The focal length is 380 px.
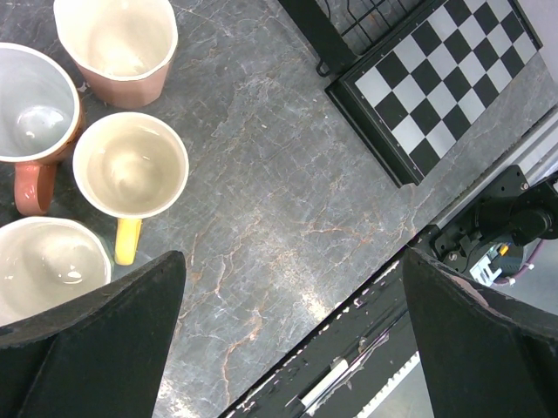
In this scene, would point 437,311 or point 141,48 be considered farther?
point 141,48

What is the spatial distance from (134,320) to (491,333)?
8.9cm

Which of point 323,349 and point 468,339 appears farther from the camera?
point 323,349

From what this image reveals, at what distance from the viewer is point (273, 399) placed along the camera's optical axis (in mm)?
420

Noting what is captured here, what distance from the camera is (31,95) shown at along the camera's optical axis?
32.9cm

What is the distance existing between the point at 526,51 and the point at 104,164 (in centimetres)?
56.9

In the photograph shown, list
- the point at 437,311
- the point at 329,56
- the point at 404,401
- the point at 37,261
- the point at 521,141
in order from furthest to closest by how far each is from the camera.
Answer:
the point at 521,141
the point at 404,401
the point at 329,56
the point at 37,261
the point at 437,311

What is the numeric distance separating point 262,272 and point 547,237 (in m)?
0.329

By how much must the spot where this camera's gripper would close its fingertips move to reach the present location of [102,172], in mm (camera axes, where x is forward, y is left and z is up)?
(189, 160, 51)

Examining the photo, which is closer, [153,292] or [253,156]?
[153,292]

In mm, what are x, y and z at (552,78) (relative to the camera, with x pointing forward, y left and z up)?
(589, -446, 213)

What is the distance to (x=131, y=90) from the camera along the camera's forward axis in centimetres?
30.0

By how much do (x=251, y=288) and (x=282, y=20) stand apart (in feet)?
1.020

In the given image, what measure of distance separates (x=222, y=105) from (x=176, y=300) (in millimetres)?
310

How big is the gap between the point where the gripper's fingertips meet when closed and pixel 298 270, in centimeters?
29.2

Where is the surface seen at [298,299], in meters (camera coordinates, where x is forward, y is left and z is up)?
(0.435, -0.023, -0.104)

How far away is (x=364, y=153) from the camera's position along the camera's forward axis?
1.537ft

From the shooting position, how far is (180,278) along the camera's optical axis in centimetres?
14.6

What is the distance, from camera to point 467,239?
0.501 meters

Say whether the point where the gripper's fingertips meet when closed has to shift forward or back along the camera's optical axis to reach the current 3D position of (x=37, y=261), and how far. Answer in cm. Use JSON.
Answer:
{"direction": "forward", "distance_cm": 16.3}

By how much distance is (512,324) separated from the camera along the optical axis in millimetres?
73

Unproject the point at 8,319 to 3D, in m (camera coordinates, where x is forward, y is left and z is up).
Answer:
(0.257, 0.180, -0.073)

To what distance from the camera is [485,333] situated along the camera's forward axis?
81 millimetres

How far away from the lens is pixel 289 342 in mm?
430

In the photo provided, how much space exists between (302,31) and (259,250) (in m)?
0.263

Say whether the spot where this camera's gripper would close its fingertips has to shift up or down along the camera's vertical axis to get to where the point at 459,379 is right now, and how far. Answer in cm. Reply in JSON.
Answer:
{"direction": "down", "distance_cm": 2.5}

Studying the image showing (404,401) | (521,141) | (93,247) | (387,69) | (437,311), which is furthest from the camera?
(521,141)
